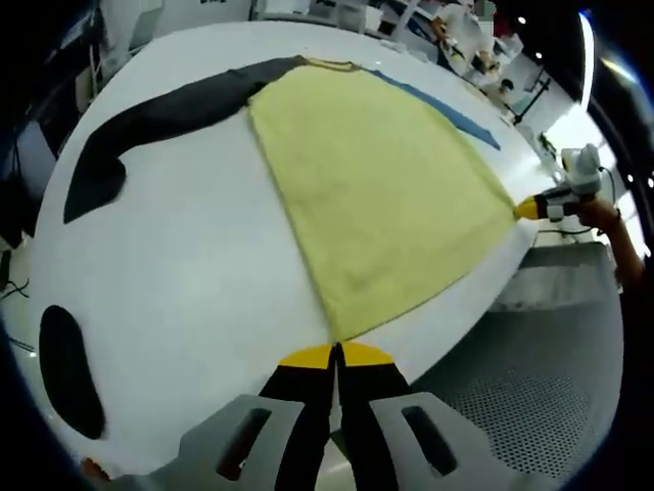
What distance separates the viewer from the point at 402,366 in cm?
12.8

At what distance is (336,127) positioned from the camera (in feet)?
0.69

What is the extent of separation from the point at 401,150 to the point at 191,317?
256 mm

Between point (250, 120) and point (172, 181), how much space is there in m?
0.10

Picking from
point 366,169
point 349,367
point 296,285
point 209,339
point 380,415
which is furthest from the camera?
point 366,169

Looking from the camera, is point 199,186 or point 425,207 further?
point 425,207

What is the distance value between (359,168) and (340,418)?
0.656 ft

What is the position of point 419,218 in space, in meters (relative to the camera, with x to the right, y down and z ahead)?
(0.081, -0.025, 0.188)

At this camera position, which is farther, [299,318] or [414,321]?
[414,321]

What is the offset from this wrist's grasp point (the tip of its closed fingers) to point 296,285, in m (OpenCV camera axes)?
(-0.019, -0.025, 0.008)

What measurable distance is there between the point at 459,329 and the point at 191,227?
0.22 meters

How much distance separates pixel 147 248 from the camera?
0.11m

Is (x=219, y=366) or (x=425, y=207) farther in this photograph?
(x=425, y=207)

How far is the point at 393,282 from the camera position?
0.496 ft

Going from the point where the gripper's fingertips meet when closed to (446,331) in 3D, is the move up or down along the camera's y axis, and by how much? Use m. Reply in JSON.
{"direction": "down", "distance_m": 0.020}

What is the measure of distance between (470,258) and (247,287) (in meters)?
0.20

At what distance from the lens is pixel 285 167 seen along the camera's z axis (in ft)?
0.55

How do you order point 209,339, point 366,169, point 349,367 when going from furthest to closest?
point 366,169 > point 209,339 > point 349,367

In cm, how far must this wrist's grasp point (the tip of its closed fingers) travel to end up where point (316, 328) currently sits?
0.7

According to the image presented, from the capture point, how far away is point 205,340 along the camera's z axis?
0.10 m

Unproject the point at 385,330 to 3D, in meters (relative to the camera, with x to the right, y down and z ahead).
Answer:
(0.037, 0.058, 0.137)

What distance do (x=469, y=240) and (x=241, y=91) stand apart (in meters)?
0.31

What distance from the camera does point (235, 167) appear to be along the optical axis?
0.16m

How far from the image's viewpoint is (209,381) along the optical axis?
0.302 feet

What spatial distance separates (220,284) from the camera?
118mm

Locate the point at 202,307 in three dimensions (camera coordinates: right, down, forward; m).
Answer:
(-0.077, 0.037, 0.109)

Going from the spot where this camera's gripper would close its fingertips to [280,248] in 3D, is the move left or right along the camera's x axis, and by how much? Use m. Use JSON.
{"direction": "left", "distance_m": 0.031}
